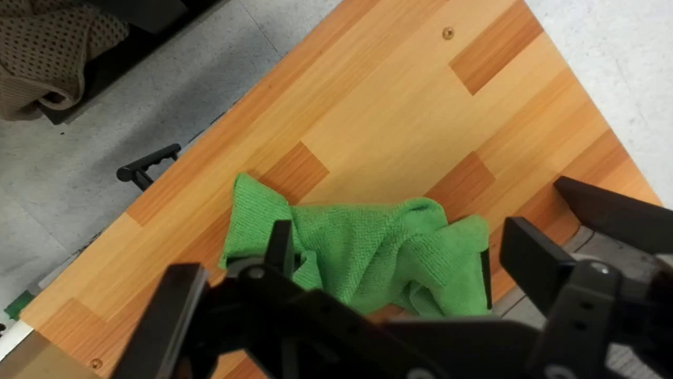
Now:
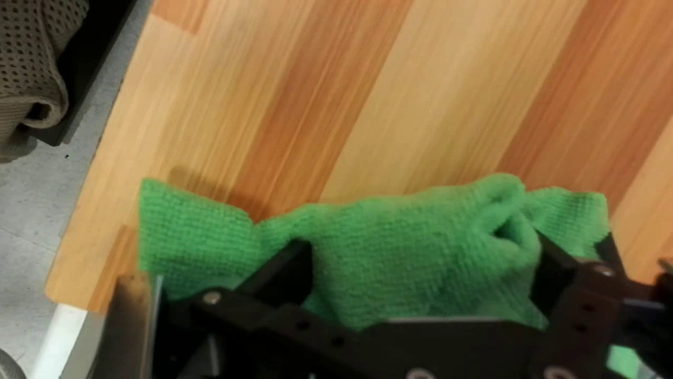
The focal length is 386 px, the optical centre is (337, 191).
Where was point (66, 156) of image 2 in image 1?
[62, 133]
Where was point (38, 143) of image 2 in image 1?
[42, 116]
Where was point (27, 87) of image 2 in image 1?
[53, 77]
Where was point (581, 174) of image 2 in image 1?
hidden
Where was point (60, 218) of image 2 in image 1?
[35, 178]
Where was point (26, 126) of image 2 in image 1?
[40, 103]
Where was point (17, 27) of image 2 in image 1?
[65, 34]
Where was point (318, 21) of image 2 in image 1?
[207, 235]
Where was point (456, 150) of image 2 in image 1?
hidden
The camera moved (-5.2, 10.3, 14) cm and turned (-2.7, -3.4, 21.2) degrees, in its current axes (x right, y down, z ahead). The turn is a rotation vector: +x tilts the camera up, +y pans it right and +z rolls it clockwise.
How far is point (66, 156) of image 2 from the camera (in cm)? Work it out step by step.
Same point in image 1: (62, 133)
Lens distortion: small
Corrected for the turn = (62, 133) rotated by (2.7, 3.4, -21.2) degrees = (89, 213)
Parallax in y = 213 - 156 = 57 px
Pixels from centre = 213 - 191 = 22 px
Depth = (focal length * move down - pixels from centre * move ahead) / parallax = (386 * 10.3 - 22 * 14) / 57 = (3975.8 - 308) / 57 = 3667.8 / 57 = 64.3 cm
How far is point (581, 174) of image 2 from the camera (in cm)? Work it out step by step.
Same point in image 1: hidden, so can't triangulate
Estimated depth ≈ 15.7 cm
